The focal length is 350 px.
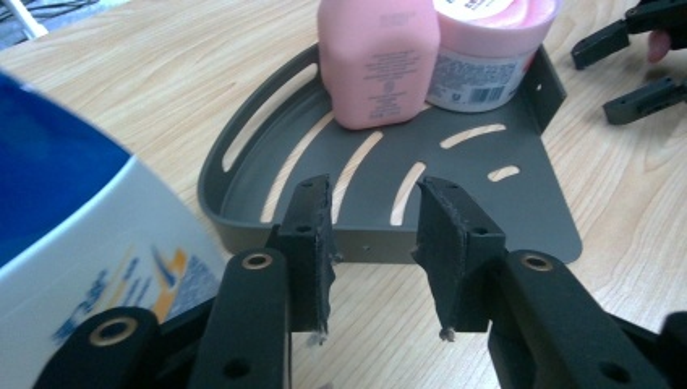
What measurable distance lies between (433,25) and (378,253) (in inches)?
5.41

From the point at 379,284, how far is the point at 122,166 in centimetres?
15.0

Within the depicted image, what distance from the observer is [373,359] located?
17.6cm

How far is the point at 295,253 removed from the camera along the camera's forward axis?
0.076 m

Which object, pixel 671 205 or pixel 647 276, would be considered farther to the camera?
pixel 671 205

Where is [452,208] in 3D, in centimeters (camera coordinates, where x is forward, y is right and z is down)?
(8.8, 2.7, 0.3)

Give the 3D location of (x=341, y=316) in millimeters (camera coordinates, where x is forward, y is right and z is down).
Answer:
(188, -1, 65)

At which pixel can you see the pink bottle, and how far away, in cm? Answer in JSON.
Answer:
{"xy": [381, 67], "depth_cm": 21.2}

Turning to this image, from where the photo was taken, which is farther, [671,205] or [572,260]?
[671,205]

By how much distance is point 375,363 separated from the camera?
0.175 m

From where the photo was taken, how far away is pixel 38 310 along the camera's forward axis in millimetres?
61

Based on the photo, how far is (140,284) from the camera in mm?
83

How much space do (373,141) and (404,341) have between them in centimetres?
13.7

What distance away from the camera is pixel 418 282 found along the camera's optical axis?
199mm

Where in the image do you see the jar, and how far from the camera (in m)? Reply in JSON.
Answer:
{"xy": [488, 55], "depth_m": 0.229}

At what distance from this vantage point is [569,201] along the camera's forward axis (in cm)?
23.0

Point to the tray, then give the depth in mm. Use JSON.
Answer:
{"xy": [525, 205], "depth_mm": 226}

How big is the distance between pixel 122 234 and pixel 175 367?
32 millimetres

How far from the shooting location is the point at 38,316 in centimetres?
6.1

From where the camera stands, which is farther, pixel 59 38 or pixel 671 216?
pixel 59 38
